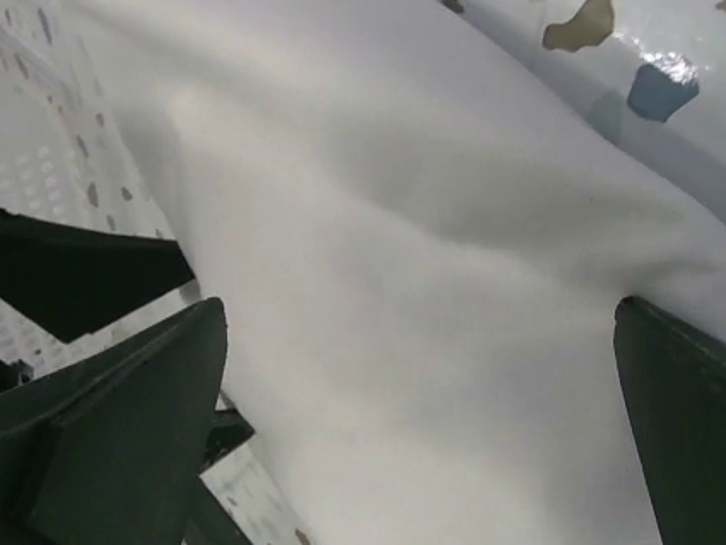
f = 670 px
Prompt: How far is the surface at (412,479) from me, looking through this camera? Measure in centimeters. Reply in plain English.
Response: Looks like 19.5 cm.

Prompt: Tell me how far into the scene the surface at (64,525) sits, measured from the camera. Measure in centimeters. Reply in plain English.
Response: The surface at (64,525) sits about 8.8 cm away.

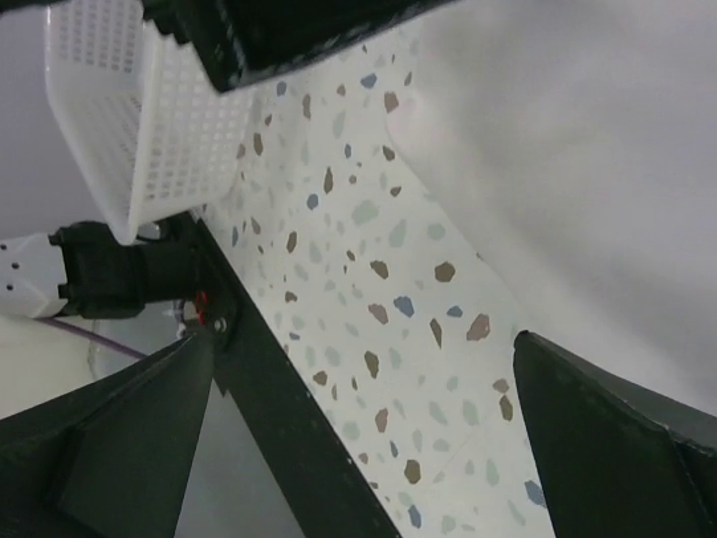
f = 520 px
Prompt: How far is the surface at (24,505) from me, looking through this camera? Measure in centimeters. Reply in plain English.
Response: Looks like 6.7 cm.

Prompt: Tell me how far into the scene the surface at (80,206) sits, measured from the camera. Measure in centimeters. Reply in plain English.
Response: The surface at (80,206) sits about 77.7 cm away.

